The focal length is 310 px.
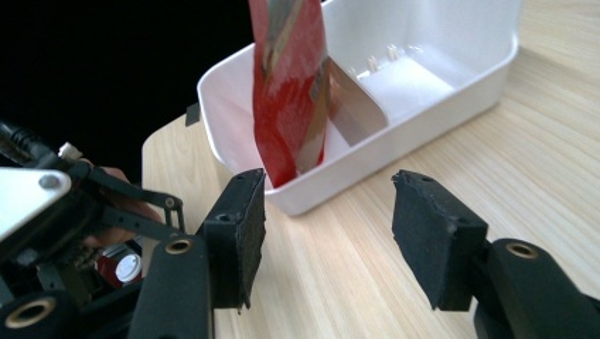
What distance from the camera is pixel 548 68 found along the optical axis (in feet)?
0.851

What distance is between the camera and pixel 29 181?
0.145 m

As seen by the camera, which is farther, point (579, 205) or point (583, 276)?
point (579, 205)

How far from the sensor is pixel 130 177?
1.196m

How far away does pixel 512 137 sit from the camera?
0.767ft

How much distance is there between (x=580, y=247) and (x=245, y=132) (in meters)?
0.271

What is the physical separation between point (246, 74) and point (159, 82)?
2.471 ft

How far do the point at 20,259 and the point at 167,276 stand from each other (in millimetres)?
173

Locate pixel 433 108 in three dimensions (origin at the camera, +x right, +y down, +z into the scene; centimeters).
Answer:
(9.5, -4.4, 21.8)

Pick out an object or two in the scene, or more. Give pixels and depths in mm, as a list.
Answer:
- red snack bag (290, 85): 207 mm

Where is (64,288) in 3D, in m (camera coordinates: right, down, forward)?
(-0.136, 0.069, 0.176)

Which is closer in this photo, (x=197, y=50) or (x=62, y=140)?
(x=197, y=50)

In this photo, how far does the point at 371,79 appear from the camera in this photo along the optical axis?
333 millimetres

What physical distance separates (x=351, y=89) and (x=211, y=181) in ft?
0.579

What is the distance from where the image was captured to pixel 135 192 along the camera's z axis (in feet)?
0.633

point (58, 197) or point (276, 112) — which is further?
point (276, 112)

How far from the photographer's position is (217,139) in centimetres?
25.1

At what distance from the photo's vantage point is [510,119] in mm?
244
